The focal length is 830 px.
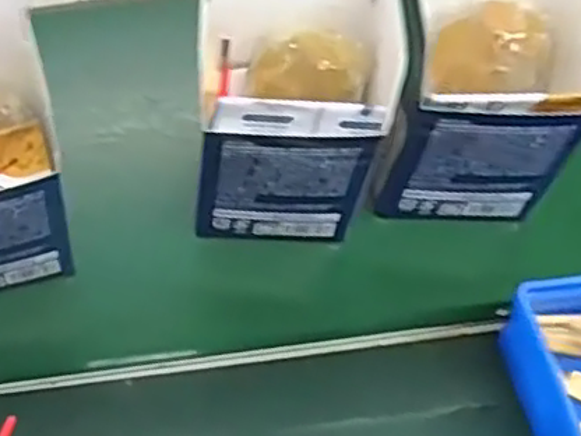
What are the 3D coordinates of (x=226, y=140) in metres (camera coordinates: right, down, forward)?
(-0.031, -0.036, 0.387)

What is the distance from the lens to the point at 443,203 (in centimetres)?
46.7

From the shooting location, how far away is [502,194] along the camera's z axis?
0.46 metres

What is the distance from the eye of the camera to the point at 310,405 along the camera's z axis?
400 mm

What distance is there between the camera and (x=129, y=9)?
1.765 feet

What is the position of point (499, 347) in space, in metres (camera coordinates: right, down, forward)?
(0.096, 0.062, 0.436)

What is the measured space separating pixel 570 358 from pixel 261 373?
14.2 cm

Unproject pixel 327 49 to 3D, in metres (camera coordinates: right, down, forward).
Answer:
(0.015, -0.080, 0.406)

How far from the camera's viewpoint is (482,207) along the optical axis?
474 mm

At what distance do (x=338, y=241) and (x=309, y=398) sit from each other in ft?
0.31

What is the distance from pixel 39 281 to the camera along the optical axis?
0.42m

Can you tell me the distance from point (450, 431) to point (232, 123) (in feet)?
0.57

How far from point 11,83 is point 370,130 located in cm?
17.1

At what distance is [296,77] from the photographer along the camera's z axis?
15.93 inches

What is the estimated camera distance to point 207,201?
431mm

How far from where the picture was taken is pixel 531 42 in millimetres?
423
